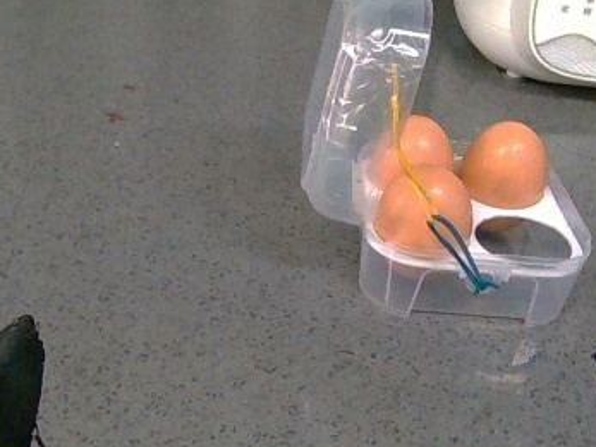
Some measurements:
**How far does the box near x=425, y=286 lie from the point of view of this shot, in metres?**
0.302 meters

**How far does the spot at x=158, y=196 lie from the point of view of this shot, in metres?**
0.376 meters

**How far does the spot at x=433, y=238 lie from the point of view of this shot, in metres?**
0.293 meters

**How far does the spot at x=562, y=119 lie from the point of view of this shot, in metres?**
0.503 meters

**How far does the spot at x=510, y=104 lie from the point of view of this shot, in metres?**
0.520 meters

**How far does the spot at x=172, y=416 lie from the point of view of this shot, in metres?**
0.256 meters

**what's the real distance the box near x=425, y=286 to the spot at x=543, y=165
I need it in metres.**
0.092 meters

**Check whether the distance from the camera to the spot at x=402, y=342 is below 0.2 meters. Write 1 for yes and 0 for no.**
0

